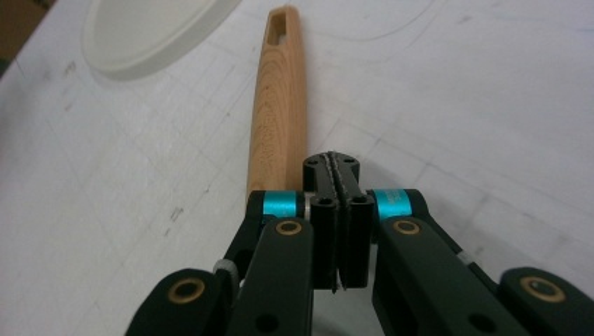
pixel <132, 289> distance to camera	0.143 m
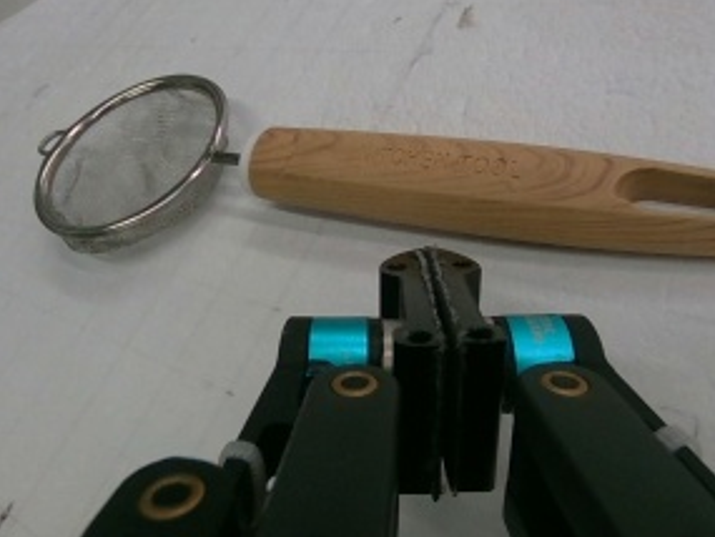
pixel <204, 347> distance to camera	0.142 m
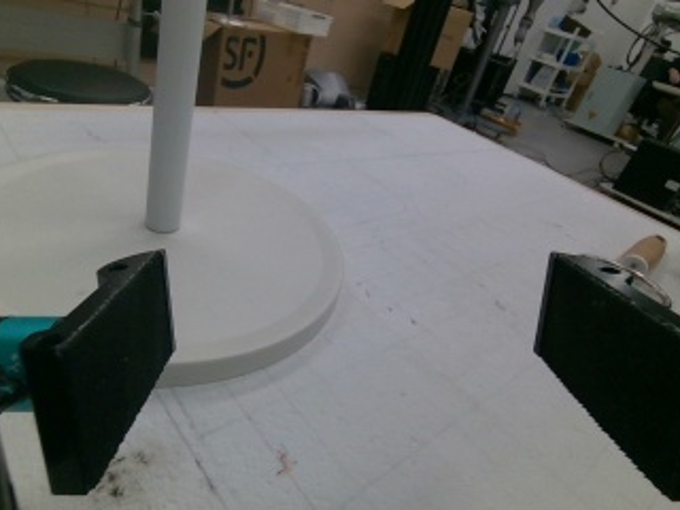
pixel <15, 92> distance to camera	0.984 m
